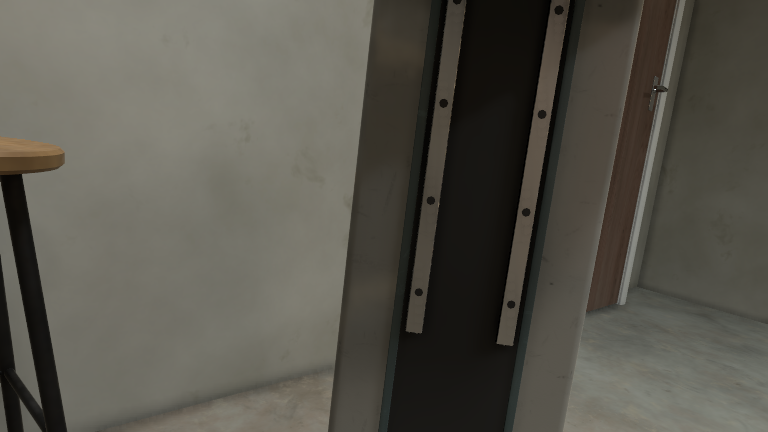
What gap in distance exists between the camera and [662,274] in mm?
2728

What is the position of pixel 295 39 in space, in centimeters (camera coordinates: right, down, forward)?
(-20.5, -40.9, 114.2)

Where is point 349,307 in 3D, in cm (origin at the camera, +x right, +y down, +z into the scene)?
(-2.3, 6.1, 32.7)

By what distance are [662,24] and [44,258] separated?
7.889ft

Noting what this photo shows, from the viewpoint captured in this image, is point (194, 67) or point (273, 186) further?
point (273, 186)

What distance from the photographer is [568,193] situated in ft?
1.004

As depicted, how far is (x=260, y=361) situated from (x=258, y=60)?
0.731m

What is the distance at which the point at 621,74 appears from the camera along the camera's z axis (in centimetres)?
29.4

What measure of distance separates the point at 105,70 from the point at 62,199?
24.9 cm

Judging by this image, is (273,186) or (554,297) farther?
(273,186)

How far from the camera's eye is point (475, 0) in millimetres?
293

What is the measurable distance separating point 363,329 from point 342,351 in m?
0.021

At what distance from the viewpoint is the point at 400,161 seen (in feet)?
1.018

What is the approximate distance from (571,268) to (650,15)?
2193 millimetres

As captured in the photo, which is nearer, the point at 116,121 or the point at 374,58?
the point at 374,58

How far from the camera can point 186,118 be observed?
1016mm

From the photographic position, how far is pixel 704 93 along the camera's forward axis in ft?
8.416

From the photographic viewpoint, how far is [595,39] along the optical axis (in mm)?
292

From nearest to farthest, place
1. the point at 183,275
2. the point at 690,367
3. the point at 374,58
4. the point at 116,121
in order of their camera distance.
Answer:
the point at 374,58 < the point at 116,121 < the point at 183,275 < the point at 690,367

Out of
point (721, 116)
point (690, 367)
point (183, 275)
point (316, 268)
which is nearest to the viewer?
point (183, 275)

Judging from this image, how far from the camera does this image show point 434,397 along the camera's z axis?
0.331 meters

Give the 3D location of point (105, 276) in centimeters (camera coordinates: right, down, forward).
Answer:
(-55.0, 11.9, 97.2)

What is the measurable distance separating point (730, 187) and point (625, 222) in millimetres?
674
